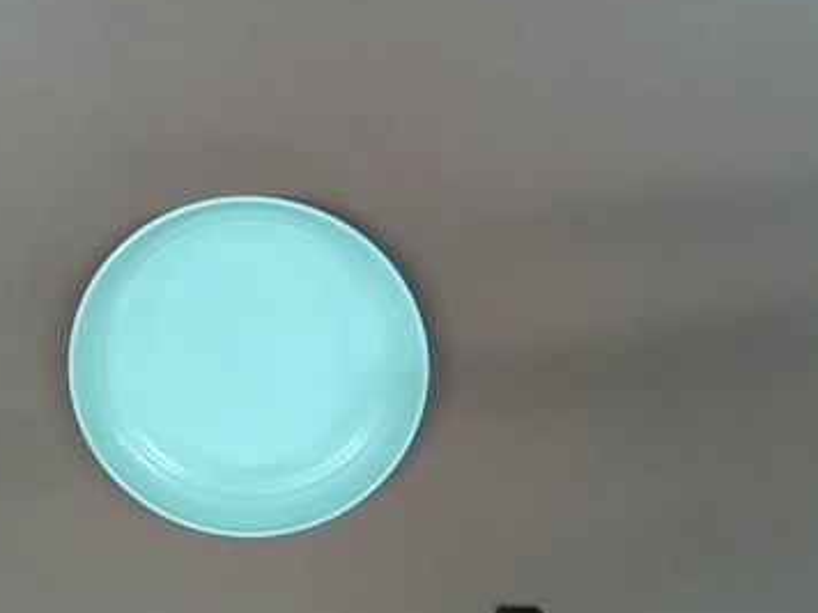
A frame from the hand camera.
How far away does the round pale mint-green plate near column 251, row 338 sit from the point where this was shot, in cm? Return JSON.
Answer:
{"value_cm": 50.5}
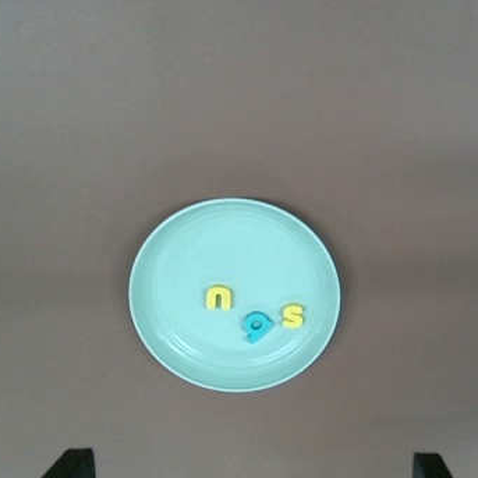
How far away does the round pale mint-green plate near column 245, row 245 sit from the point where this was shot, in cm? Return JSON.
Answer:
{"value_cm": 51.0}
